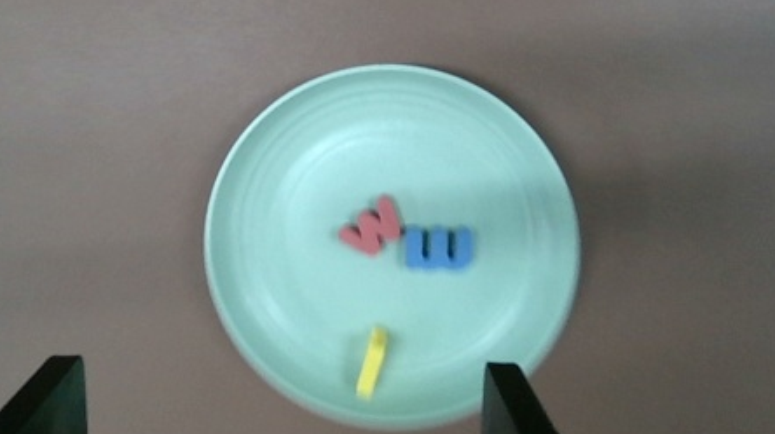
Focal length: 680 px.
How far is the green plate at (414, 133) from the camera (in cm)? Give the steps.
Real span ≈ 20.2 cm
Opposite edges: (242, 355), (537, 136)
Span in pixels = √((537 - 242)² + (355 - 136)²) = 367 px
Distance = focal length × real span / span in pixels = 680 × 20.2 / 367 = 37.4 cm
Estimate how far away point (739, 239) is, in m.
0.36
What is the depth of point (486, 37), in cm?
36.8
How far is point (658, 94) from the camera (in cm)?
36.1
